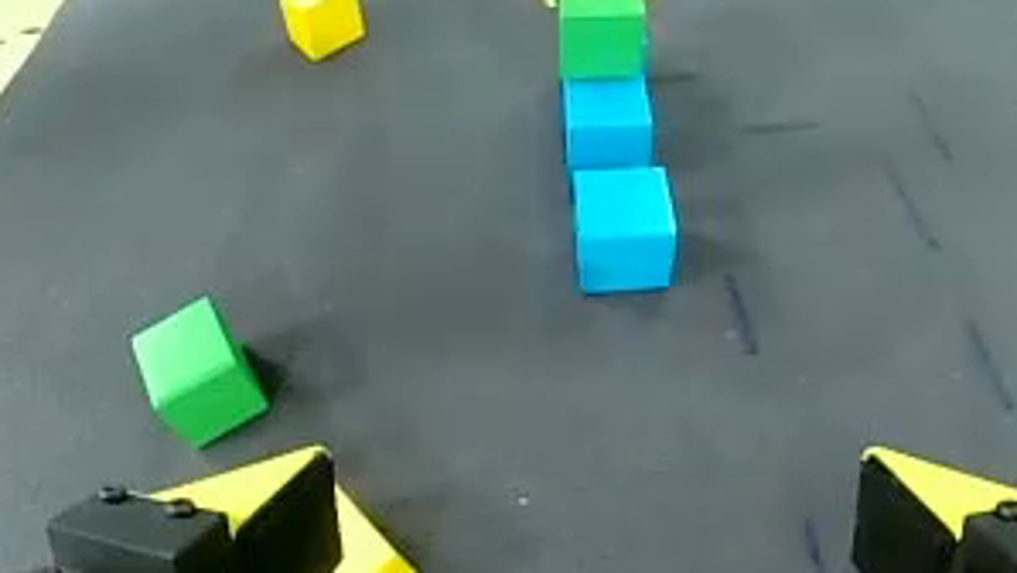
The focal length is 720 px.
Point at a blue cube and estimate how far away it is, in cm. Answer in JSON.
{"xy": [626, 213], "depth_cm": 22.6}
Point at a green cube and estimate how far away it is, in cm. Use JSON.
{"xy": [203, 387], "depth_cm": 18.0}
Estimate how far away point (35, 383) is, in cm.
19.8
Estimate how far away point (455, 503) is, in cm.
19.0
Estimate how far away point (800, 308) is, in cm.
23.9
